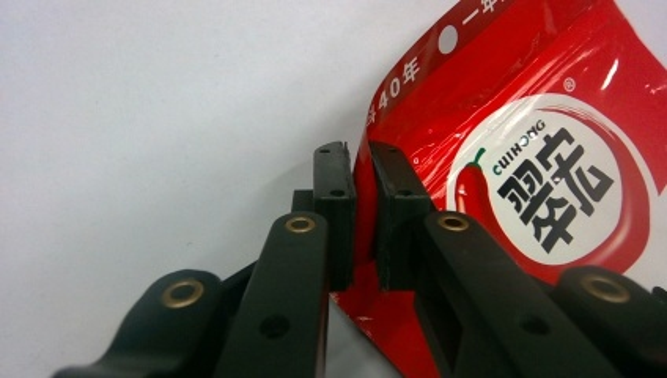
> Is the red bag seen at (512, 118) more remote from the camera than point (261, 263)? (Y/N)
Y
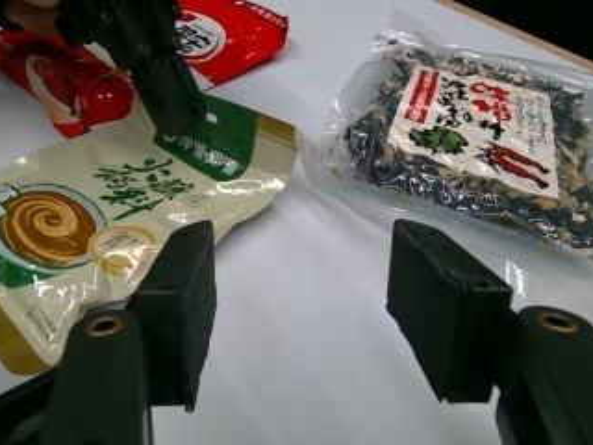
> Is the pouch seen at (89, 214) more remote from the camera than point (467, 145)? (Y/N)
N
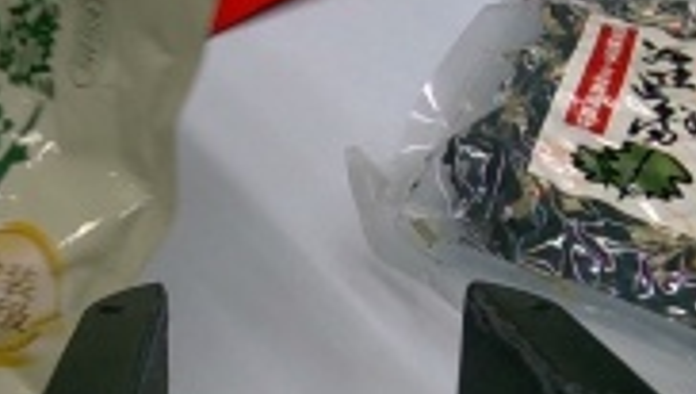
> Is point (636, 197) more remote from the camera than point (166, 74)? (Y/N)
Y
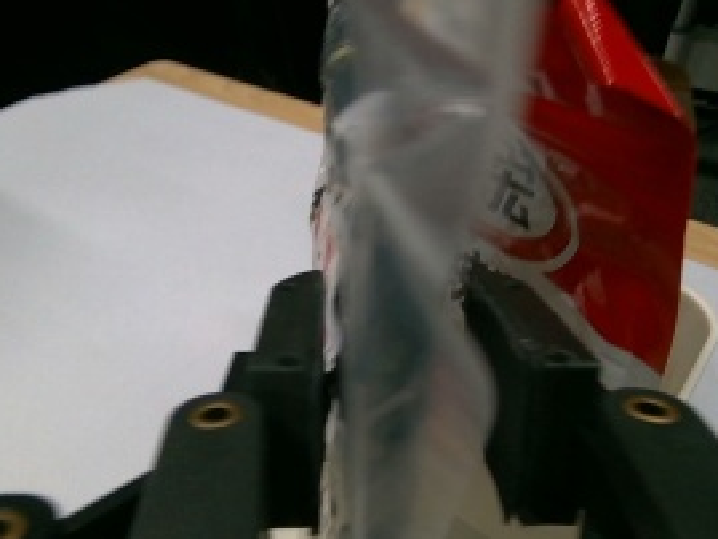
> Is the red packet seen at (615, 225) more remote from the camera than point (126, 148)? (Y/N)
N
